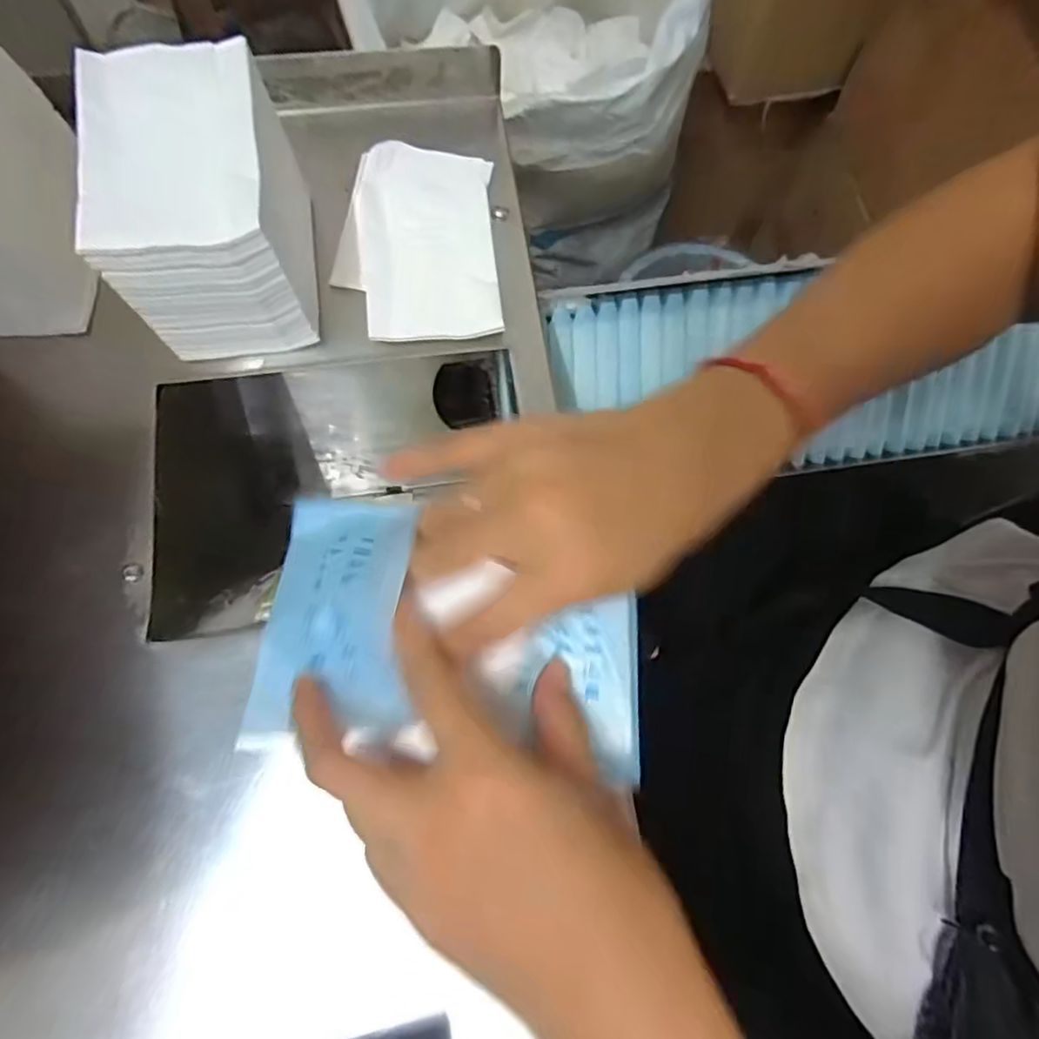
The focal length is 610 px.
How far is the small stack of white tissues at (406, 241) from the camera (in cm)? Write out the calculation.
Edges: (401, 141), (401, 342)
Actual size ≈ 10.6 cm
Apparent size = 342 − 141 = 201 px
Distance from the camera = focal length × actual size ÷ apparent size = 610 × 10.6 ÷ 201 = 32.2 cm
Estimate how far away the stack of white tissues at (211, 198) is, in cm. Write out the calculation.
Edges: (195, 44), (195, 360)
Actual size ≈ 14.2 cm
Apparent size = 360 − 44 = 316 px
Distance from the camera = focal length × actual size ÷ apparent size = 610 × 14.2 ÷ 316 = 27.4 cm
